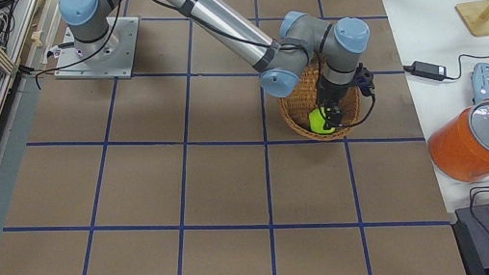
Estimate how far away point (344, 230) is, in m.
0.938
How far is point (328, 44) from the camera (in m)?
0.797
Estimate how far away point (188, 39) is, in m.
1.258
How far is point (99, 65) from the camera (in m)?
1.187
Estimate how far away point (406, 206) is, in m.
0.968
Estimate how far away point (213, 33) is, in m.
0.760
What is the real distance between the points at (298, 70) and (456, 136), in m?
0.548
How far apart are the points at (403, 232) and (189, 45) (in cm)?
85.2
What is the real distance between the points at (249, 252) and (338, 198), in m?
0.284
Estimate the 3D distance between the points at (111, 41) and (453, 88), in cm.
118.6
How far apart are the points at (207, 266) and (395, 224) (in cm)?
50.8
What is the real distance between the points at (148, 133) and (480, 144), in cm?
90.7
